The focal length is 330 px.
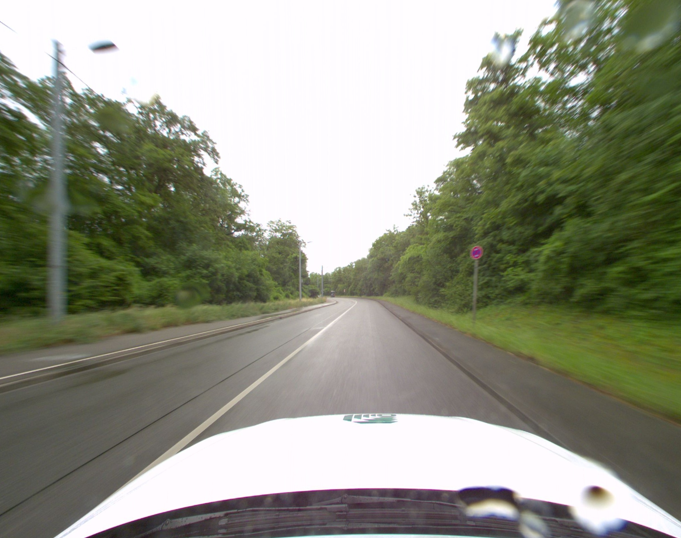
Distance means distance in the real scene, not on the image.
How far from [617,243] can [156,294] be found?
2274 cm

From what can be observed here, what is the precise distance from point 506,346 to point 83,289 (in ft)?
54.1

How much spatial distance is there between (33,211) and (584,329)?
22.3m

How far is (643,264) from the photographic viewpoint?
788cm

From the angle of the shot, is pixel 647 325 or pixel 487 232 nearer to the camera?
pixel 647 325

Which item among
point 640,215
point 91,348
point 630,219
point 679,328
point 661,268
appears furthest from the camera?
point 91,348

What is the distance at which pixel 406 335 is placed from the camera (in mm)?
11136

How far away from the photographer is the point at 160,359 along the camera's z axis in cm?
810

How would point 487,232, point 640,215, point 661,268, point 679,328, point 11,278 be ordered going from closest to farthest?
point 679,328 → point 661,268 → point 640,215 → point 11,278 → point 487,232

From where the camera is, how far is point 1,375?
6254 millimetres

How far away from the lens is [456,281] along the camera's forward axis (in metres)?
20.4

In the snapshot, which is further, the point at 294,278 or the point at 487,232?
the point at 294,278

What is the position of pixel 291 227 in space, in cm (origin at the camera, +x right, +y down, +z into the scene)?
(-1005, -842, 7016)

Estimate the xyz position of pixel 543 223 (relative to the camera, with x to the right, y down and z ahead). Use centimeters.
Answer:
(920, -199, 1410)

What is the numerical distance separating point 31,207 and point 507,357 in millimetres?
19362

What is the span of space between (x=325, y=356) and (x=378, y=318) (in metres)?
11.6

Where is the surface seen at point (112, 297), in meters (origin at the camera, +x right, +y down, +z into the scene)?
(-11.28, 1.45, 17.16)

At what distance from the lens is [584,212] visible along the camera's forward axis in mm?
13085

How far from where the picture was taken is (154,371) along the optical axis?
22.3 feet

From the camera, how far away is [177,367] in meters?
7.02

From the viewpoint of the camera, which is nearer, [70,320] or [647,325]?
[647,325]

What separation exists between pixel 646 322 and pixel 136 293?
22123mm

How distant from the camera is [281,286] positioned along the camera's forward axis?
176ft
